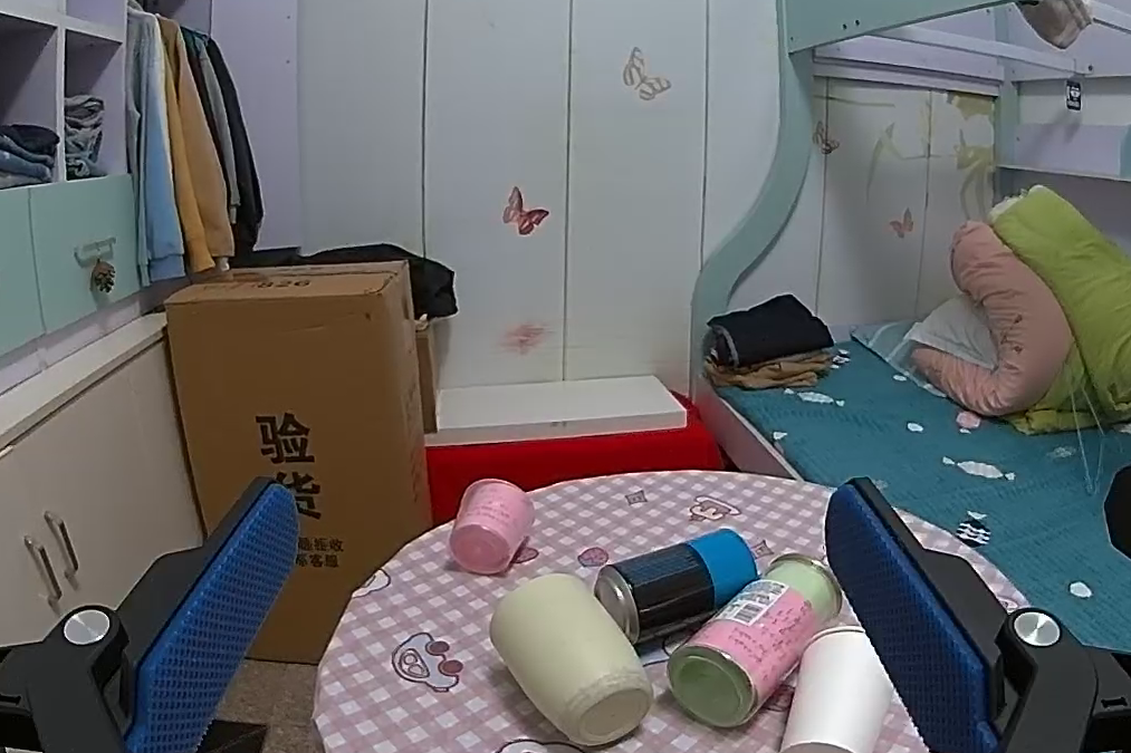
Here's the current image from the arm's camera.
[request] What gripper opening do I need for the pink cup at pixel (491, 523)? Answer in mm. Just the number.
[reply] 66
[request] Estimate, in the real 3D scene, the distance from the white paper cup at pixel (835, 707) to the tall cardboard box at pixel (305, 423). Answer in mm. Just the number.
[reply] 1054
[request] Which object lies further away from the lens, the black-and-blue can at pixel (679, 579) or the tall cardboard box at pixel (305, 423)?
[reply] tall cardboard box
[request] Tell me: the white paper cup at pixel (835, 707) or the pink cup at pixel (491, 523), which is nearer the camera?
[reply] white paper cup
[request] closer one? the cream cup at pixel (569, 657) / the red low stand at pixel (573, 456)
[reply] cream cup
